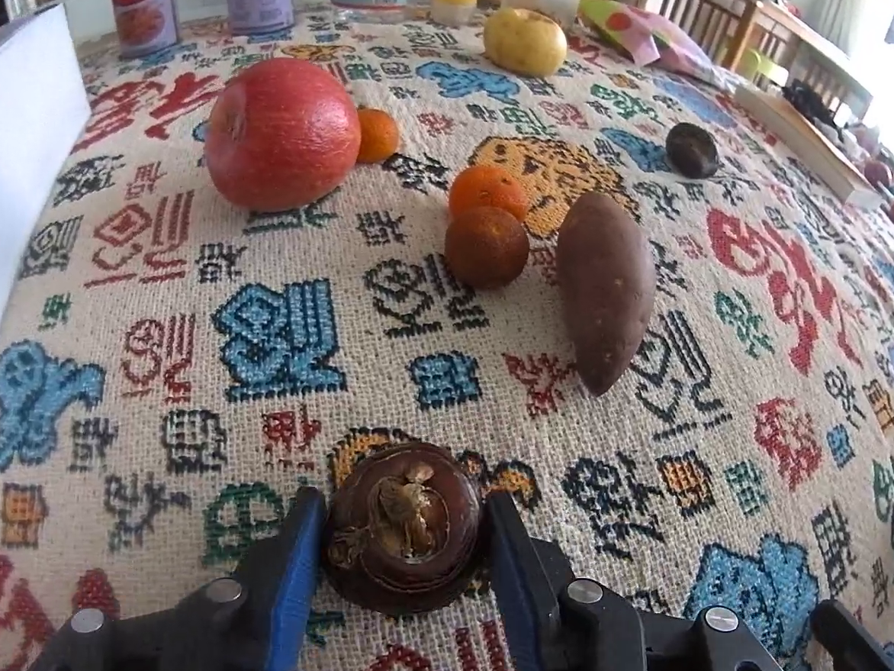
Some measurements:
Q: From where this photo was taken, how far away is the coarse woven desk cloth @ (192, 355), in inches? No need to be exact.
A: roughly 6 inches
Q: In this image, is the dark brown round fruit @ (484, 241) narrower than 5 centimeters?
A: yes
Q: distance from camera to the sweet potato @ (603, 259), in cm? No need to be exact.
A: roughly 15 centimeters
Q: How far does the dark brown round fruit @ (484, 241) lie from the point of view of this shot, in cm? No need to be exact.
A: roughly 16 centimeters
